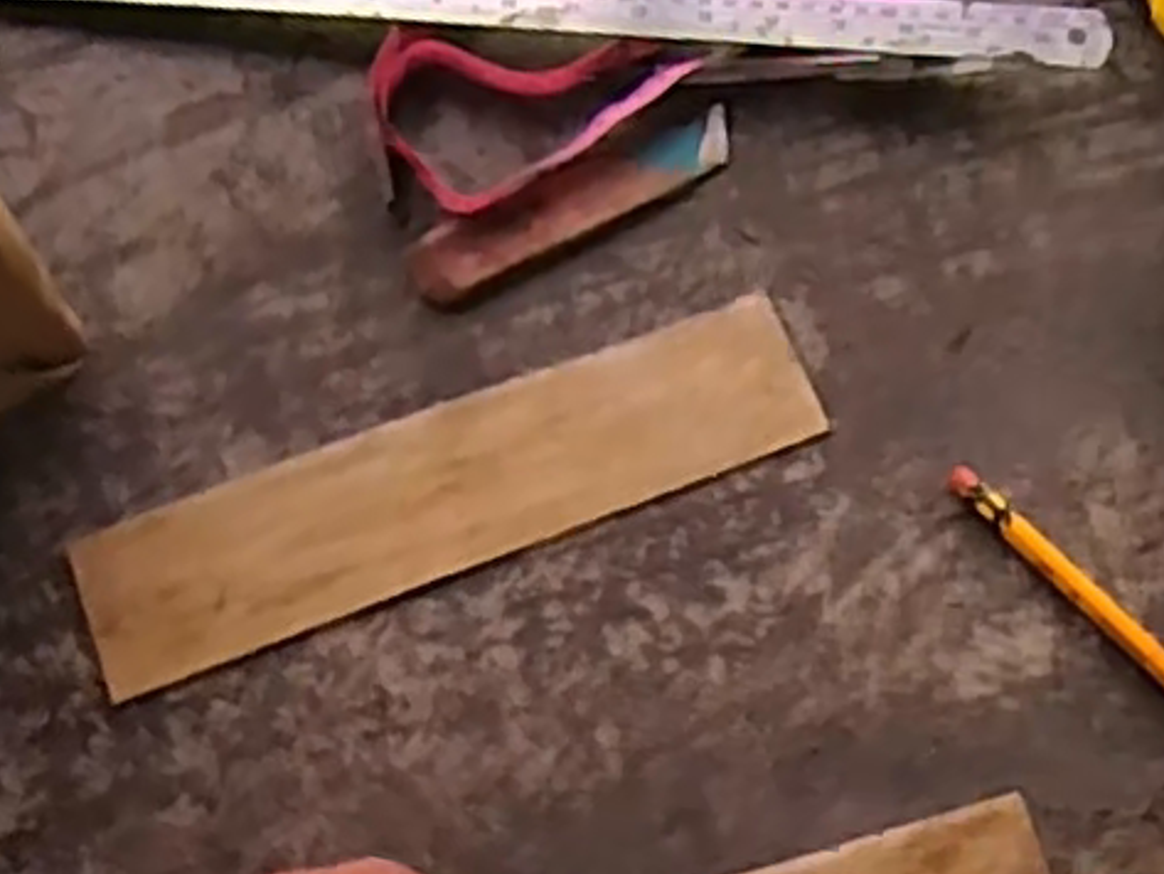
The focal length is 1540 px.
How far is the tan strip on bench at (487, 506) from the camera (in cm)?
55.3
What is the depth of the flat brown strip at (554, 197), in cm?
58.3
